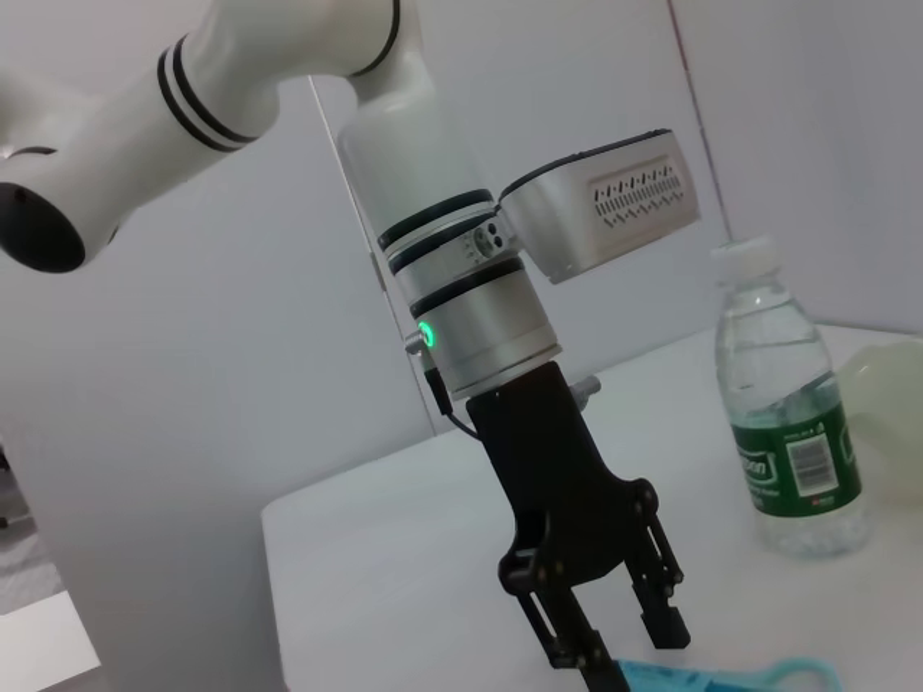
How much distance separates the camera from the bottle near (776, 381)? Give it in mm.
Maybe 463 mm.
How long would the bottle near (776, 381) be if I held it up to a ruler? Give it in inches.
Best guess, 7.0 in.
